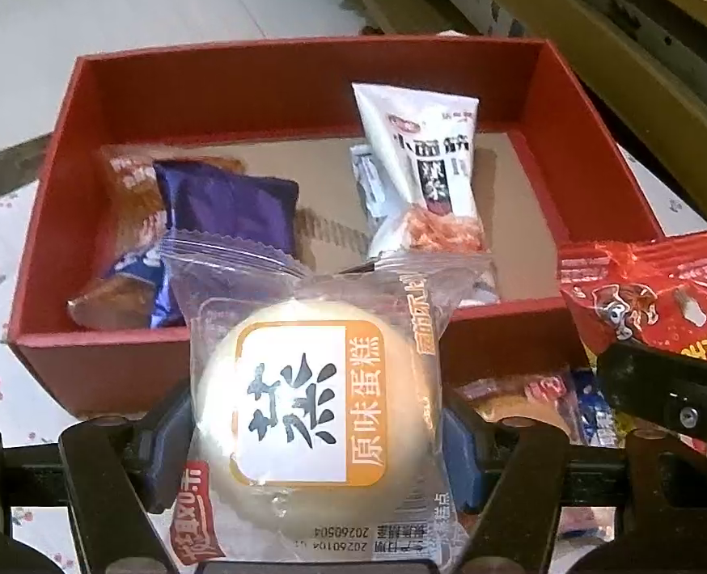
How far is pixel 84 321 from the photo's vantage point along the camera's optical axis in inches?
9.85

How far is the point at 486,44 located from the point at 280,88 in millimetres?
125

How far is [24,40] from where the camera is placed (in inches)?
35.56

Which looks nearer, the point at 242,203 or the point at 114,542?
the point at 114,542

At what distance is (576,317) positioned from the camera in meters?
0.158

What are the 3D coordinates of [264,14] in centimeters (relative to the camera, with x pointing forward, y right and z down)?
(95.5, -14.9, -46.6)

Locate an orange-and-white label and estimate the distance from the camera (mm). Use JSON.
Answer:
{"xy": [311, 404], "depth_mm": 119}

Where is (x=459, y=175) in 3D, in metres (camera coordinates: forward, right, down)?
(0.295, 0.053, -0.055)

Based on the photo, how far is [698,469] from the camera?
0.080m

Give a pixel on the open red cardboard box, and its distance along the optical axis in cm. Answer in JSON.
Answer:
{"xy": [586, 128], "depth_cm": 30.4}

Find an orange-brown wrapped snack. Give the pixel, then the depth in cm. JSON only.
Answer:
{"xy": [134, 187], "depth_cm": 29.9}

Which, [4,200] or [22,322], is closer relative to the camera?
[22,322]

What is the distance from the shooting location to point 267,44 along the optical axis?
1.017 ft

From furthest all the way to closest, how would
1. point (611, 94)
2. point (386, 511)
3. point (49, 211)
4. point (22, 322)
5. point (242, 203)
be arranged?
point (611, 94)
point (242, 203)
point (49, 211)
point (22, 322)
point (386, 511)

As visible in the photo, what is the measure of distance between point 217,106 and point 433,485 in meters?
0.279

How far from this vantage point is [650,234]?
0.258 meters

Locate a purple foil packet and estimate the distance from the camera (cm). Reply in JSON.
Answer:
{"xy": [229, 203], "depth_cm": 27.6}

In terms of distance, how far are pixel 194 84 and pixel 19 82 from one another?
713 millimetres

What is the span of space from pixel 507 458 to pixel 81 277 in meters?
0.235

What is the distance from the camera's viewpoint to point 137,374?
0.733 ft

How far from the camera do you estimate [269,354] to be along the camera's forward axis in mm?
123
